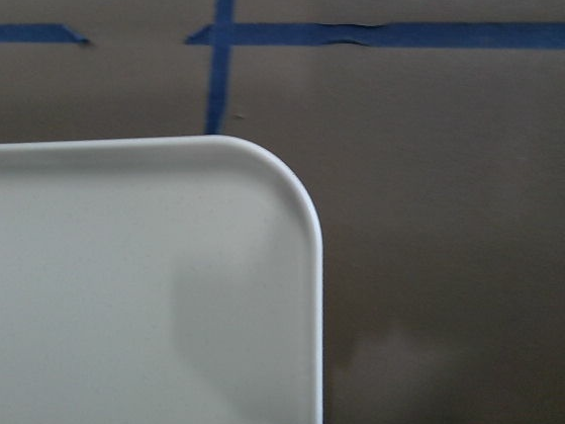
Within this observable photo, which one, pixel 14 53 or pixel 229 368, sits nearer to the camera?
pixel 229 368

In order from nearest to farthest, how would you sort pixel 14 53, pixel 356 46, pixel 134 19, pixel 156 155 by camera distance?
pixel 156 155, pixel 356 46, pixel 134 19, pixel 14 53

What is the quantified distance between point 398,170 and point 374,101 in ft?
0.102

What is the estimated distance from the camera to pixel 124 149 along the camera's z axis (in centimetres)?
17.6

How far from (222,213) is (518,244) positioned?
0.382ft

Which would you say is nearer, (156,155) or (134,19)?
(156,155)

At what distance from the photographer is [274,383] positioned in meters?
0.173

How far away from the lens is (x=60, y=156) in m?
0.186

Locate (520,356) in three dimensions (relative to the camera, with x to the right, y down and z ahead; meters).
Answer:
(0.094, 0.057, 0.187)

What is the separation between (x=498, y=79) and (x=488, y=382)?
0.121 meters

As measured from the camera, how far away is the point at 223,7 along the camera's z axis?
217 mm

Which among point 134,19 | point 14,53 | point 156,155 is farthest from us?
point 14,53

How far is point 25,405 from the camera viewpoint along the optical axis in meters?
0.197

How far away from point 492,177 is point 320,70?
85 mm

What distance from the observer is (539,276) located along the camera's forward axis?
0.604 ft

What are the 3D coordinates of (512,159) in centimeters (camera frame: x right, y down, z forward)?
(9.1, -2.1, 18.5)

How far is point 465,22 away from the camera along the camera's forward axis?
0.189 meters

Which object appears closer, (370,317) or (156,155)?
(156,155)

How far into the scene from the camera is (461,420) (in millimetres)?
194

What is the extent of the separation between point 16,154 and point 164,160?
2.70 inches

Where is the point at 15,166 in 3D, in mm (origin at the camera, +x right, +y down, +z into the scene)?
(-114, -19, 197)

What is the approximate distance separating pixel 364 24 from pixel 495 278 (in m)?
0.118

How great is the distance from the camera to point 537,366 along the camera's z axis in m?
0.185
